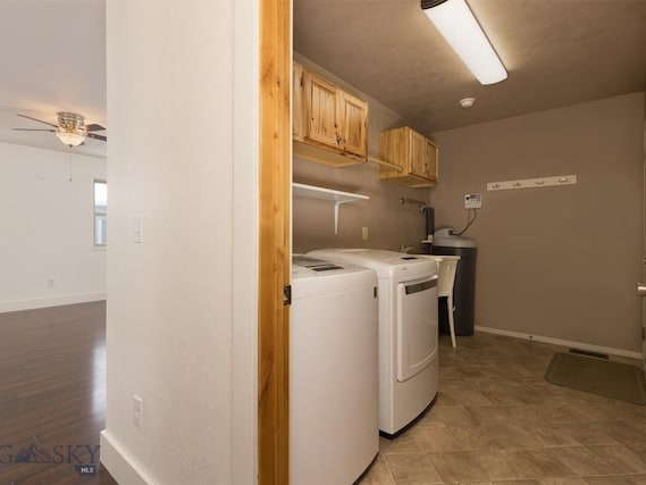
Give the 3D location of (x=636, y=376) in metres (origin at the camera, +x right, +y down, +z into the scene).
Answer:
(2.60, 1.11, 2.76)

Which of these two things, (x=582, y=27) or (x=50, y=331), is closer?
(x=582, y=27)

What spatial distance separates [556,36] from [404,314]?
2232mm

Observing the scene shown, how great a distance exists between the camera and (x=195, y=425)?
47.3 inches

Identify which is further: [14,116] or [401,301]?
[14,116]

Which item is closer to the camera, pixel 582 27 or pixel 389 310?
pixel 389 310

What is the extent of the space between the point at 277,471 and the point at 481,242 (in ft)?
12.4

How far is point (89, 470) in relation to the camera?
65.0 inches

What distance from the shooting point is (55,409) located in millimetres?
2205

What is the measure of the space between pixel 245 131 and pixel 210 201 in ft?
0.89

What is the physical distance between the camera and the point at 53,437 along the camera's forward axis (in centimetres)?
190

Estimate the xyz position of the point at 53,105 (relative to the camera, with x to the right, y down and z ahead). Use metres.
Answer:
(-2.89, -1.48, 3.63)

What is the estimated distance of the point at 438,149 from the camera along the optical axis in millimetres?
4354

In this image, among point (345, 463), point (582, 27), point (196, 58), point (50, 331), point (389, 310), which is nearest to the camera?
point (196, 58)

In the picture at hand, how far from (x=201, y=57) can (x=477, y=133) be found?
12.5ft

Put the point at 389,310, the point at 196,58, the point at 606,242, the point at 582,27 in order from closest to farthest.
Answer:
1. the point at 196,58
2. the point at 389,310
3. the point at 582,27
4. the point at 606,242

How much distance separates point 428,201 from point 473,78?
176 cm

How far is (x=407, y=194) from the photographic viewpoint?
4.03 meters

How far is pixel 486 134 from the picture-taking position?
4.04 metres

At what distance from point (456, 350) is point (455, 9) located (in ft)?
9.62

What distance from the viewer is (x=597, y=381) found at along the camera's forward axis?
268cm

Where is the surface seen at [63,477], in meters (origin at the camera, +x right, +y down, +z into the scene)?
(-1.23, 1.11, 1.60)

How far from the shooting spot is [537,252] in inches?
148
